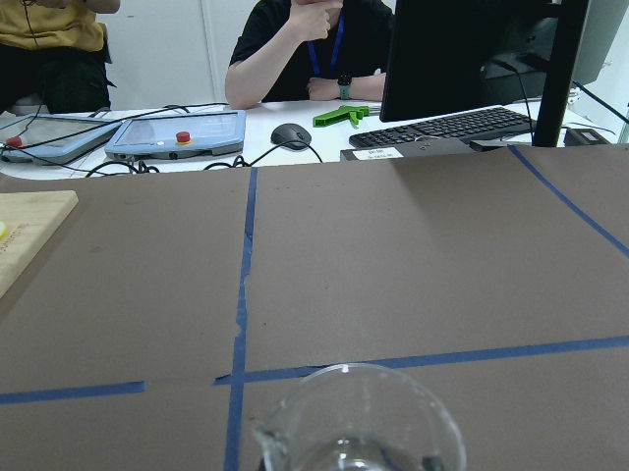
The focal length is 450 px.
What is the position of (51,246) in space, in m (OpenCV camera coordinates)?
(-0.302, 0.015, 0.519)

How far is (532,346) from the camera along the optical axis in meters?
0.373

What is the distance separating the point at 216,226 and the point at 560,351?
38.0 cm

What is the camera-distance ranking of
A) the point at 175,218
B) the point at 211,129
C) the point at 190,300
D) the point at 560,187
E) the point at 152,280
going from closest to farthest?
the point at 190,300 → the point at 152,280 → the point at 175,218 → the point at 560,187 → the point at 211,129

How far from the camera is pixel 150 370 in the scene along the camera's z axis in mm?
363

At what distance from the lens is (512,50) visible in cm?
75.2

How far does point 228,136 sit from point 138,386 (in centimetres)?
73.9

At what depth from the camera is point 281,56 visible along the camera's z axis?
3.882ft

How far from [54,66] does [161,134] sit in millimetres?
691

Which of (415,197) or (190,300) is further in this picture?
(415,197)

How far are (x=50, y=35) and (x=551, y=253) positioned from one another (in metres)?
1.622

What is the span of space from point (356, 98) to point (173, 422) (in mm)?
1131

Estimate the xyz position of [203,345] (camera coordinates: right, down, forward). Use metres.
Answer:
(-0.094, 0.095, 0.384)

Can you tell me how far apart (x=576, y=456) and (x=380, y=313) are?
0.583 ft

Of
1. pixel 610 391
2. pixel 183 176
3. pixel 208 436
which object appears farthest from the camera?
pixel 183 176

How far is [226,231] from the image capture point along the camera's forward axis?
538mm

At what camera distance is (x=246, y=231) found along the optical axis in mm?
537

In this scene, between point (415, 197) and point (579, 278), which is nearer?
point (579, 278)

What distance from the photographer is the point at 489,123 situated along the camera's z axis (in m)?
1.060

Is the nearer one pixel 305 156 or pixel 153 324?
pixel 153 324

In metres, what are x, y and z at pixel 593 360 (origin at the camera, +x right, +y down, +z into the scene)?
(0.220, 0.101, 0.360)

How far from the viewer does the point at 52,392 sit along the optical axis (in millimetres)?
347

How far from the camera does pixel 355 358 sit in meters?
0.367
